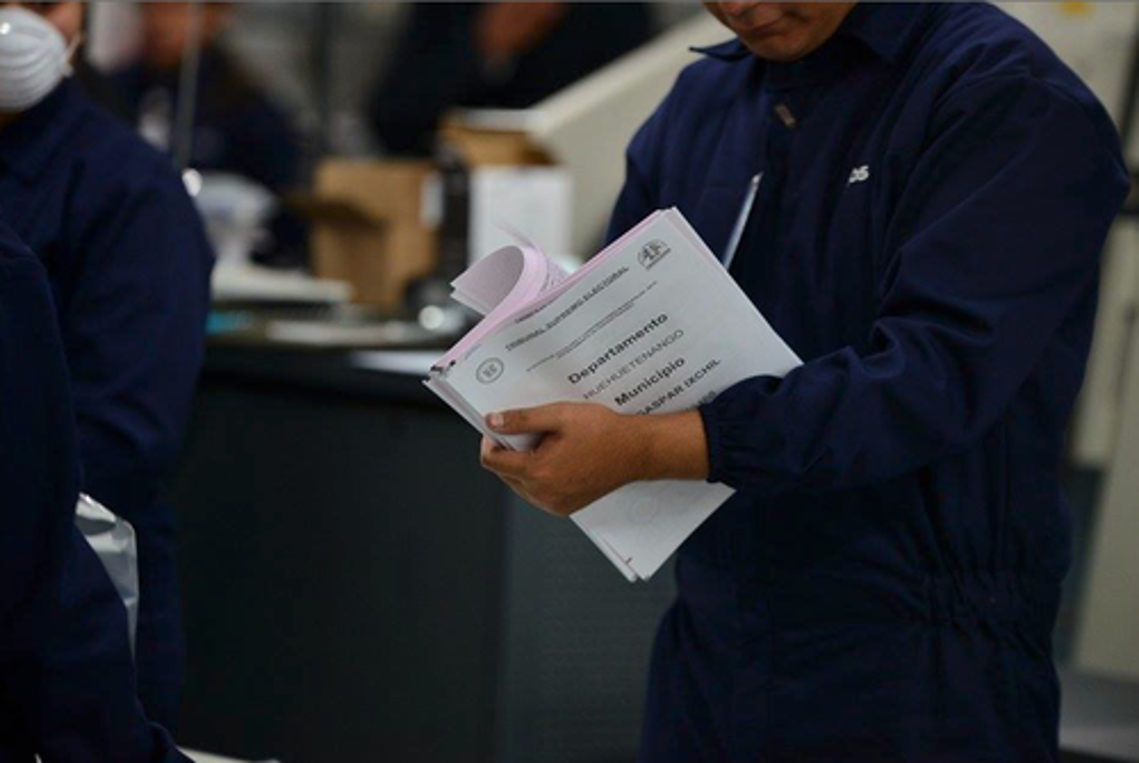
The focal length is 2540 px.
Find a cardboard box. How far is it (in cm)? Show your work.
Position in the image: (372, 226)
Edges: (349, 160), (397, 308)
Size in the image = √((397 − 349)² + (308 − 160)²) = 156 px
True size ≈ 28.0 cm
Depth = focal length × true size ÷ size in the image = 2540 × 28.0 ÷ 156 = 455.9 cm
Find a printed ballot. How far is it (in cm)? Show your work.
Position in the image: (613, 361)
Edges: (500, 251), (727, 488)
Size in the image = √((727 − 500)² + (488 − 251)²) = 328 px
True size ≈ 27.0 cm
Depth = focal length × true size ÷ size in the image = 2540 × 27.0 ÷ 328 = 209.1 cm
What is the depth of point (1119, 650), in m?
4.090
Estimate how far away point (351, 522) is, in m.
3.742
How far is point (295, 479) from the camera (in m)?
3.786
